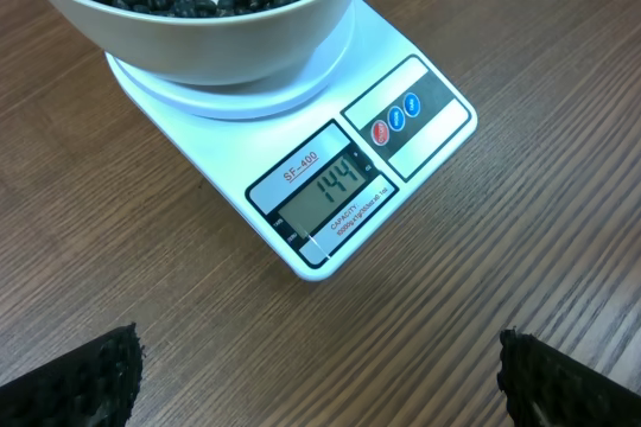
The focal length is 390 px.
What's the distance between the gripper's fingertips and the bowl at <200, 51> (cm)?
About 11.8 centimetres.
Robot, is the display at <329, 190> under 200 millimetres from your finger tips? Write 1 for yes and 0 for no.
1
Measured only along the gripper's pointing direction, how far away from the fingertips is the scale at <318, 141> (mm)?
About 139 millimetres.
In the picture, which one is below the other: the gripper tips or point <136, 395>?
Point <136, 395>.
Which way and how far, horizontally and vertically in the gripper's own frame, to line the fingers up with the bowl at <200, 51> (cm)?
Left: 4.8 centimetres; up: 6.4 centimetres.
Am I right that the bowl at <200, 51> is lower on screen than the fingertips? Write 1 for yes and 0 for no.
0.
